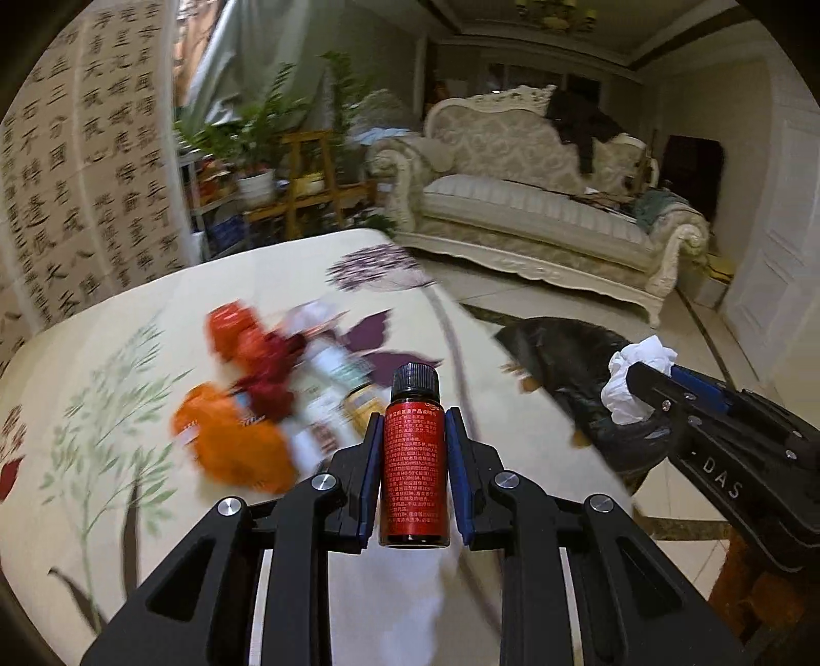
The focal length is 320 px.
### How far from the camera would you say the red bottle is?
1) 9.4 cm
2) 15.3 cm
1)

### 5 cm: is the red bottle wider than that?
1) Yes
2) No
2)

